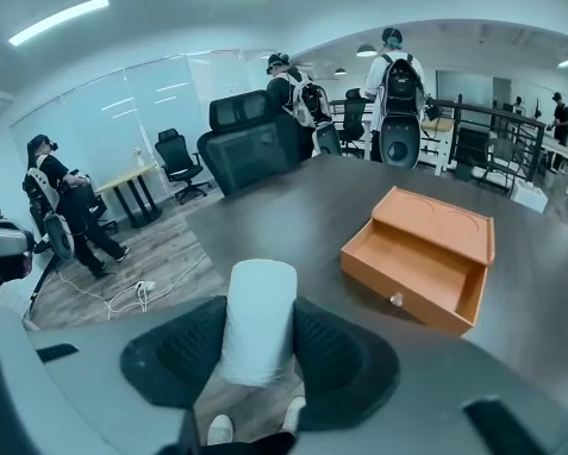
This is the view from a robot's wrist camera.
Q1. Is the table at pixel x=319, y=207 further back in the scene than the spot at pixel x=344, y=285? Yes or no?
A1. Yes.

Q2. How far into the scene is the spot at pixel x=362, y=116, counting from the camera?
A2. Approx. 260.6 centimetres.

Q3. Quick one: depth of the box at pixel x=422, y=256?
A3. Approx. 33.7 centimetres.

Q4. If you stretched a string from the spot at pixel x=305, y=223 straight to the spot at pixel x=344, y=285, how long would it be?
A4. Approx. 20.9 centimetres.

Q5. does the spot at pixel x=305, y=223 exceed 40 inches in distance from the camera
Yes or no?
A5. No.

